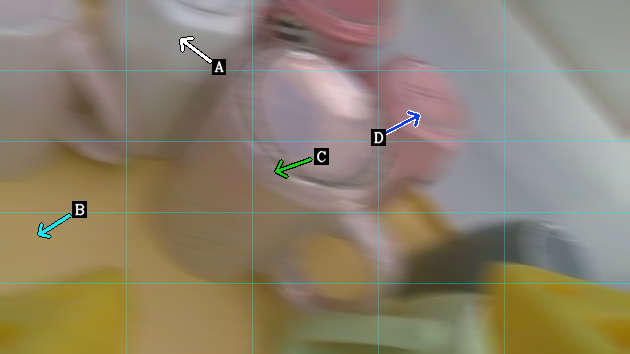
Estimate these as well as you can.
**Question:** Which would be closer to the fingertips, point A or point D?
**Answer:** Point A

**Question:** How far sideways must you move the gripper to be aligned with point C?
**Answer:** 1.1 cm left

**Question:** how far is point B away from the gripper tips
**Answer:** 19.8 cm

